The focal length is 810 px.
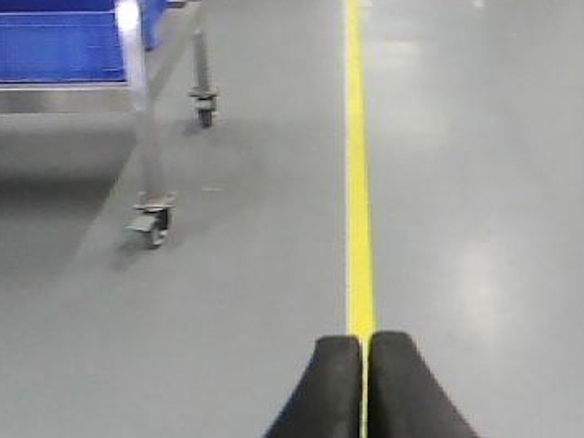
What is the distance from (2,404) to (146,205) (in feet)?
1.993

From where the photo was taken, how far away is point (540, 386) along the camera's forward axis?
1486 mm

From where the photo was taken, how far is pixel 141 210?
2.001 meters

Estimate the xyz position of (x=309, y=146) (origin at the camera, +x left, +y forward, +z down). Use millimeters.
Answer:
(-52, 2489, -222)

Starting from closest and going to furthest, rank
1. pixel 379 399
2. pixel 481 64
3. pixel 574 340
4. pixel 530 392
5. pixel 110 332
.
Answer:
1. pixel 379 399
2. pixel 530 392
3. pixel 574 340
4. pixel 110 332
5. pixel 481 64

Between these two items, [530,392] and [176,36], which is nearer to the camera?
[530,392]

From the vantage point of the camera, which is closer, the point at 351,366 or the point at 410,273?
the point at 351,366

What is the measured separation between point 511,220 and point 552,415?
69.8 centimetres

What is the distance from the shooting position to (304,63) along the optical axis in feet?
10.432

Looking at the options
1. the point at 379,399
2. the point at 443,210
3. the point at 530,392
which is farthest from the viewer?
the point at 443,210

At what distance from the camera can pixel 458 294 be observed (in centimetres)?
175.7

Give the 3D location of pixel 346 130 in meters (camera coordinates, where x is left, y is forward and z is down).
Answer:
(-0.175, 2.587, -0.285)

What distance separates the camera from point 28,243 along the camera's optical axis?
2068 mm

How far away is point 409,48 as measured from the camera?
3.284 meters

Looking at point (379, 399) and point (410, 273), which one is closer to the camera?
point (379, 399)

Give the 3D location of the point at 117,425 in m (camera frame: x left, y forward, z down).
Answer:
(0.305, 1.483, 0.363)

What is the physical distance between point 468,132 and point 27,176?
1.324 meters

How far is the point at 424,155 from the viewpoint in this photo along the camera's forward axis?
2.398m

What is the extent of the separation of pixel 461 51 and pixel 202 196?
1478 mm

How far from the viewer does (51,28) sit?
1.882 meters

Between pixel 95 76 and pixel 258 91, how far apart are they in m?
1.059

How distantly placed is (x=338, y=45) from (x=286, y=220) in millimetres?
1484

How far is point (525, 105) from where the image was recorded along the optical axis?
2685mm
